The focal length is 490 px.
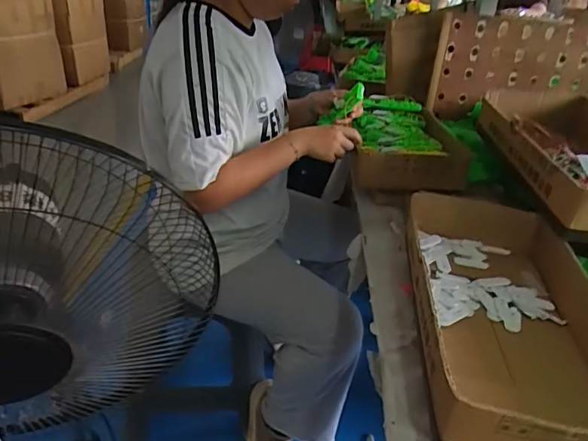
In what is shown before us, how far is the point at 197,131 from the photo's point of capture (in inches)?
32.18

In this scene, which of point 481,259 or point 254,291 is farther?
point 254,291

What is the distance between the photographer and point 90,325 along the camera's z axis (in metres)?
0.43

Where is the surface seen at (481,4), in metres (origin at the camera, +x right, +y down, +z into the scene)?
(0.502, -0.576, 1.304)

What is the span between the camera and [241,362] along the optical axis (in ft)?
4.97

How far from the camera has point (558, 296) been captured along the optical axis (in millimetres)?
695

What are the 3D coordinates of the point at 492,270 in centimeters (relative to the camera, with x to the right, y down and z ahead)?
(30.0, 7.6, 73.7)

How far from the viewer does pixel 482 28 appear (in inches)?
51.43

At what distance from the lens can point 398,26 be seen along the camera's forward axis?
4.504 ft

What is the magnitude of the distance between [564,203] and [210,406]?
0.93 m

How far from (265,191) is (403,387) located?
1.573ft

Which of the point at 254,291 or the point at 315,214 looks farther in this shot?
the point at 315,214

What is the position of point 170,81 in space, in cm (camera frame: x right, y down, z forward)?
(-22.1, -24.8, 86.9)

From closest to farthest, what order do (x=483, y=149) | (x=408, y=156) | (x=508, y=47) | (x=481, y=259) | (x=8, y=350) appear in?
(x=8, y=350) < (x=481, y=259) < (x=408, y=156) < (x=483, y=149) < (x=508, y=47)

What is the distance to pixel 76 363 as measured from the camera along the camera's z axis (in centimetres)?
46.1

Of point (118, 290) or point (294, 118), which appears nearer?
point (118, 290)

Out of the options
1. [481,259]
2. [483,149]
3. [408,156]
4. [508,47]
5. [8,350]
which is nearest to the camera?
[8,350]

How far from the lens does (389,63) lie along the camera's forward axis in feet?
4.79

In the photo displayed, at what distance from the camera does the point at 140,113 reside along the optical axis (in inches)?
34.21

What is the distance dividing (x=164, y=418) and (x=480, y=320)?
87.5 cm

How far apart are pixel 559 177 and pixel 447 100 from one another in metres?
0.72

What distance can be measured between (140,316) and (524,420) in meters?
0.35

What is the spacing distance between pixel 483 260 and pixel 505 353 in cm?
19.8
